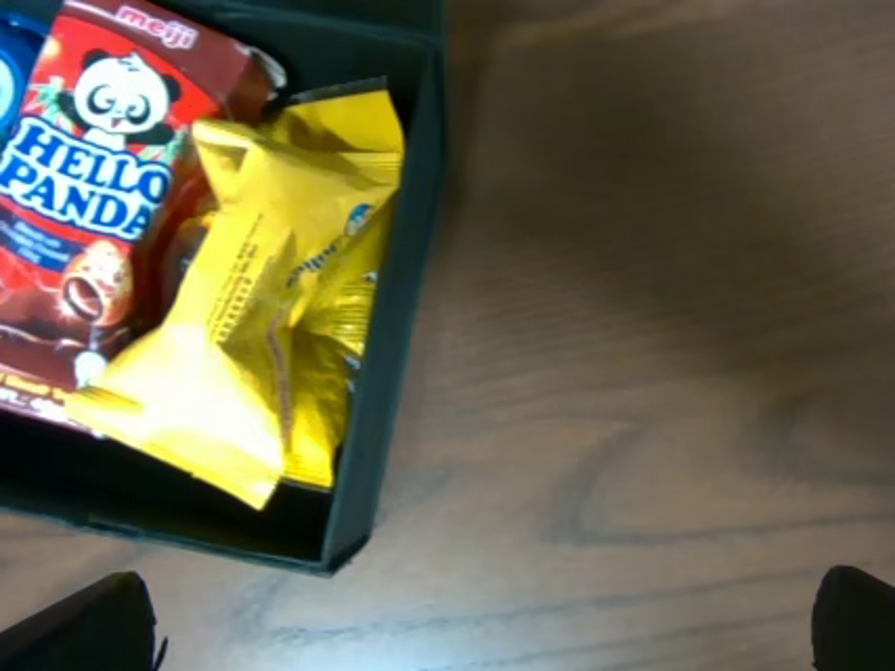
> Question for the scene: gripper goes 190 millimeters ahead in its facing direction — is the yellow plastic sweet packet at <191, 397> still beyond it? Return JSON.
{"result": false}
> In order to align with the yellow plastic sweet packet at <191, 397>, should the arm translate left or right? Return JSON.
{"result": "left"}
